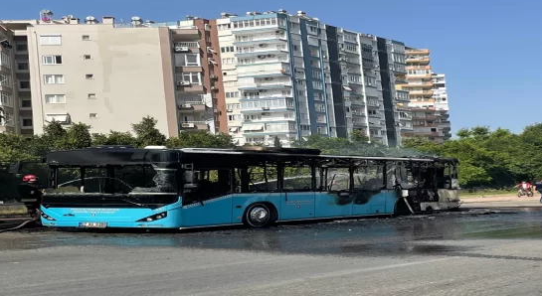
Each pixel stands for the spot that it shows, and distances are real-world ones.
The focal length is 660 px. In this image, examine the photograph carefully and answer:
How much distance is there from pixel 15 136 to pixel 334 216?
3877 cm

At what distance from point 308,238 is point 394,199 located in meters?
9.65

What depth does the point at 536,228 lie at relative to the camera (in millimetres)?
18193

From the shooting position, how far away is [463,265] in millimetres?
10485

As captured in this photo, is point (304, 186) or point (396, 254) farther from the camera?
point (304, 186)

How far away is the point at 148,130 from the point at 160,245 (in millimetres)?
49716

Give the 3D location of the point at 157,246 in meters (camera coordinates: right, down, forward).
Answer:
(-2.49, 2.17, 14.52)

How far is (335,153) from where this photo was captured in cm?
2307

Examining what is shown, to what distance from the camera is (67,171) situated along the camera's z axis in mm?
18780

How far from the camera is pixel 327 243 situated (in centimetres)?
1471

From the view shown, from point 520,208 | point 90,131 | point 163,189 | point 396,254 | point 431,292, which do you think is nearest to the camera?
point 431,292

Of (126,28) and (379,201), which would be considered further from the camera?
(126,28)

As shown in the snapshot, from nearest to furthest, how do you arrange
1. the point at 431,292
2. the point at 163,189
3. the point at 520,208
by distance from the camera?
the point at 431,292
the point at 163,189
the point at 520,208

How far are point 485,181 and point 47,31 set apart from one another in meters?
52.0

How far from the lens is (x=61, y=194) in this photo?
18547mm

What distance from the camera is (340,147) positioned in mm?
25924

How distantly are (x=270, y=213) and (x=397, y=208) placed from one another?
22.1 feet

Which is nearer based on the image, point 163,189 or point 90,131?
point 163,189

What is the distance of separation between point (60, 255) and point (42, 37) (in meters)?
68.3

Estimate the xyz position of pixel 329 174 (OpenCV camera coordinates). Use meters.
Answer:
(1.96, 0.88, 22.22)

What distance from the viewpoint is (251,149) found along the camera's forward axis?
20.4m

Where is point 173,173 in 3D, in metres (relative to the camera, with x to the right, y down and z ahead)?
(-2.68, 0.70, 18.16)

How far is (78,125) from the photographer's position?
193 feet
